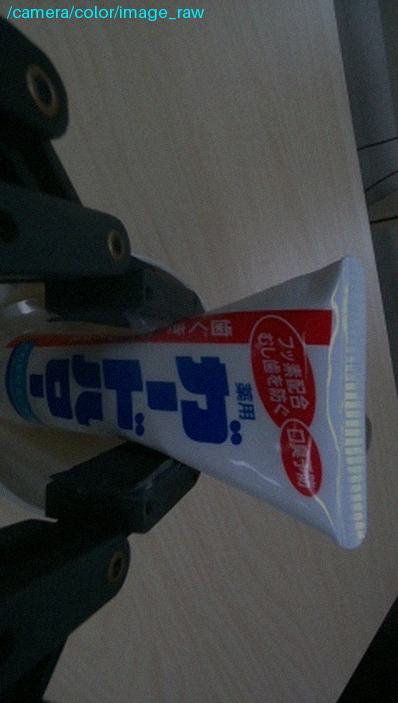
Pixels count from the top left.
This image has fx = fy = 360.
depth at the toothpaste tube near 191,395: 7.9 cm
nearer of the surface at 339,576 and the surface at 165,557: The surface at 165,557
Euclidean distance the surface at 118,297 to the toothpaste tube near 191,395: 2.6 cm
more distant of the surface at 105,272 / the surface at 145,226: The surface at 145,226
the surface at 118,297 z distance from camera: 7.4 cm
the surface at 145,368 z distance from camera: 8.5 cm
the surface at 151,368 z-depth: 8.4 cm
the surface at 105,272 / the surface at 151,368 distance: 2.6 cm
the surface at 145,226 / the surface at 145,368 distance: 14.4 cm
